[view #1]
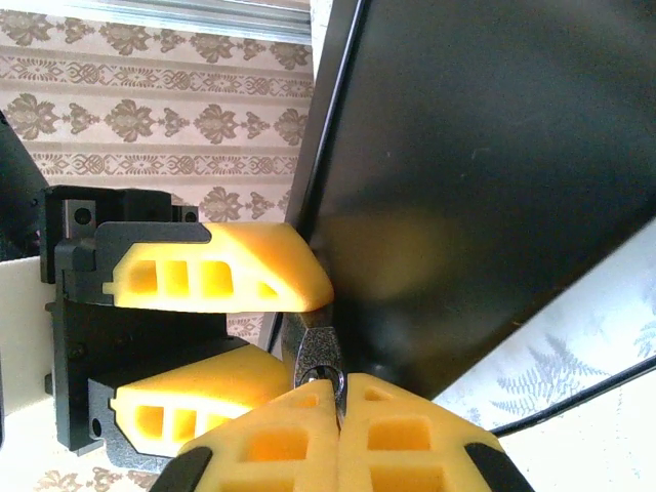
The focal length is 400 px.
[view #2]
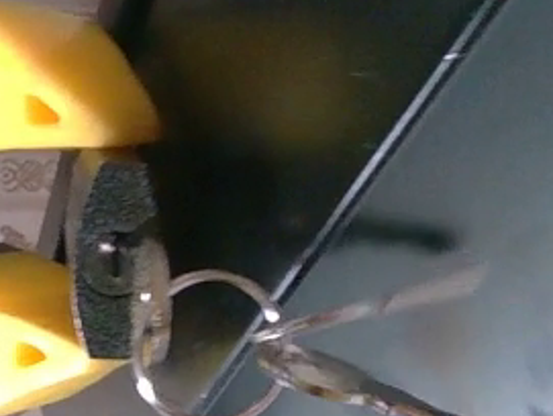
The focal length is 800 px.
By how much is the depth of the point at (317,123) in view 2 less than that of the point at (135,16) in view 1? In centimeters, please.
52.7
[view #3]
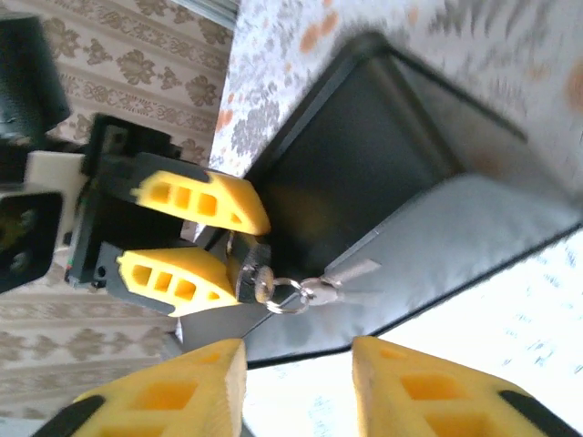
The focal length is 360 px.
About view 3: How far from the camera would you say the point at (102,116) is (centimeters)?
18.3
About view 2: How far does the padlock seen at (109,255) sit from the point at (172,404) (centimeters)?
4.0
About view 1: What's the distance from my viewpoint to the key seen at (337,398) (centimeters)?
8.1
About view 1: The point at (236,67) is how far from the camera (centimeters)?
70.3
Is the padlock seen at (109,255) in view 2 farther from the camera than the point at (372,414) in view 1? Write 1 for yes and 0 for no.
1
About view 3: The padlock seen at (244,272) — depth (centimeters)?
16.9
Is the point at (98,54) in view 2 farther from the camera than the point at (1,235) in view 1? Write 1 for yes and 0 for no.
0
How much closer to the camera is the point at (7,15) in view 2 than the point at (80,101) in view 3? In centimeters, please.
52.1
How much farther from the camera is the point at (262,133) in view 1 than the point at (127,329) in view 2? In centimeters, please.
59.5
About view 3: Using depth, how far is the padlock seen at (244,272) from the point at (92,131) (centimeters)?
10.9
